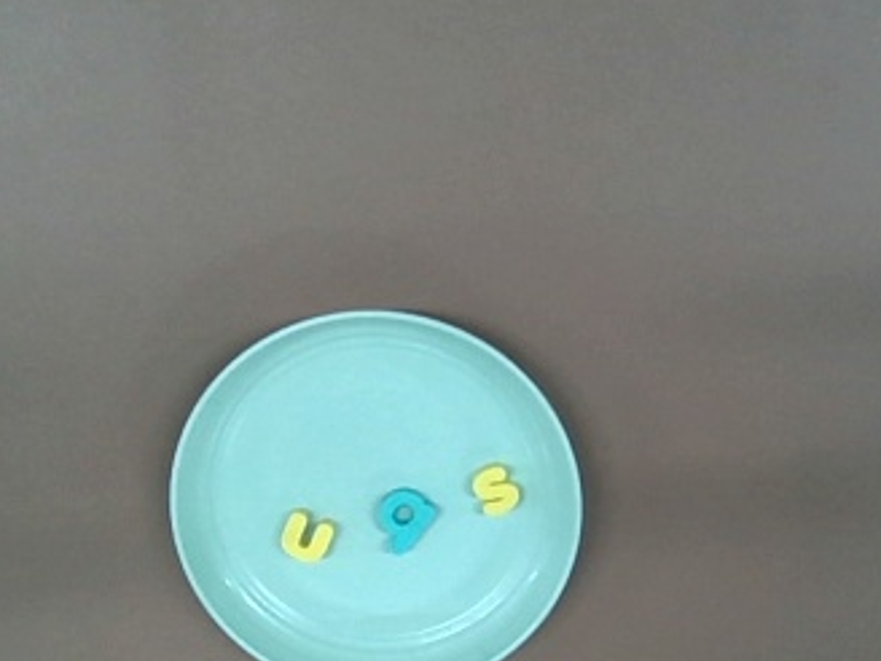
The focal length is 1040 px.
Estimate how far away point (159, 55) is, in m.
0.464
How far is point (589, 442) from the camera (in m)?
0.516
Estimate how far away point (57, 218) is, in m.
0.486
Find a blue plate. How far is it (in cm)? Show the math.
Position in the image: (377, 493)
Opposite edges: (170, 503), (581, 503)
Size in the image = 581 − 170 = 411 px
Real size ≈ 20.1 cm
Distance = focal length × real size ÷ size in the image = 1040 × 20.1 ÷ 411 = 50.9 cm
